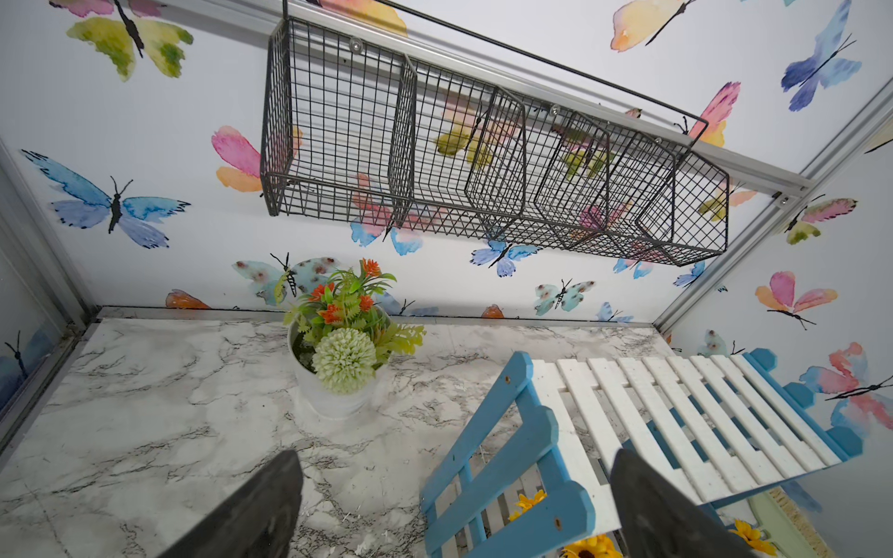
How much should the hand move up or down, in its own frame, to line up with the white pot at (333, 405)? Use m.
0.222 down
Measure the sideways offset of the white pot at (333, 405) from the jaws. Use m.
0.150 to the left
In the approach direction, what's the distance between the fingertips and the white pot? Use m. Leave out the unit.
0.229
